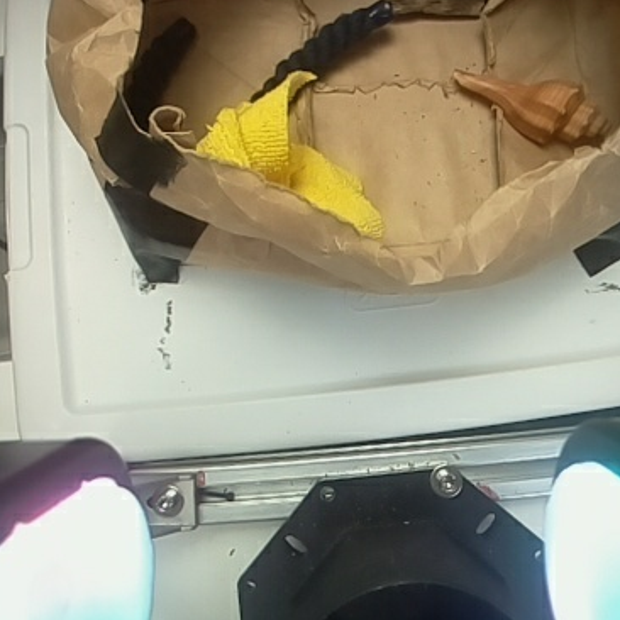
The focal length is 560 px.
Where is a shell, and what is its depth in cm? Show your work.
Position in the image: (537, 104)
Endpoints: (527, 138), (532, 83)
Size in pixels = √((532 - 527)² + (138 - 83)²) = 55 px
Real size ≈ 2.8 cm
Distance from the camera = focal length · real size / size in pixels = 560 · 2.8 / 55 = 28.5 cm
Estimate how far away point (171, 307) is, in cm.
29.7
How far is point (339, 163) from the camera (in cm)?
30.3
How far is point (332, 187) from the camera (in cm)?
26.6
